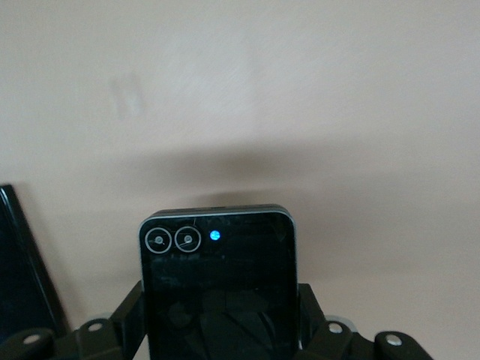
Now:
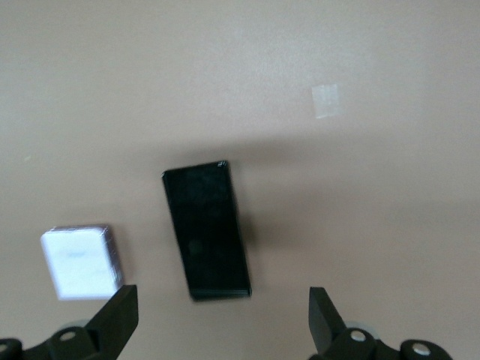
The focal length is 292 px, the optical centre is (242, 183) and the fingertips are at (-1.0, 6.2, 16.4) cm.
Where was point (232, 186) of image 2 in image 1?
[26, 219]
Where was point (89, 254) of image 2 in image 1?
out of view
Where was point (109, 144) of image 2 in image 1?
out of view
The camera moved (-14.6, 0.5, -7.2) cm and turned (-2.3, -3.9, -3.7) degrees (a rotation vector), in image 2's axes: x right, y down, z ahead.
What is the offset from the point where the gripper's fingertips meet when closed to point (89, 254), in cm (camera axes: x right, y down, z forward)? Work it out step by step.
Same point in image 1: out of view, so can't triangulate
Estimated depth ≈ 32.9 cm
Right of the camera ≈ -17.4 cm
Down from the camera ≈ 8.1 cm
Offset = (right, down, depth) - fingertips = (-17.4, 8.1, 32.9) - (-1.0, 6.2, 16.4) = (-16.4, 1.9, 16.5) cm
Between the fingers? no
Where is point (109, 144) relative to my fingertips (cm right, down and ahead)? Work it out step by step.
Same point in image 1: out of view, so can't triangulate
Estimated depth ≈ 30.7 cm
Right of the camera = (x - centre x) × depth / focal length = (109 - 242) × 30.7 / 292 = -14.0 cm
Down from the camera = (y - centre y) × depth / focal length = (144 - 183) × 30.7 / 292 = -4.1 cm
Offset = (right, down, depth) - fingertips = (-14.0, -4.1, 30.7) - (-1.0, 6.2, 16.4) = (-13.0, -10.3, 14.3) cm
Between the fingers? no
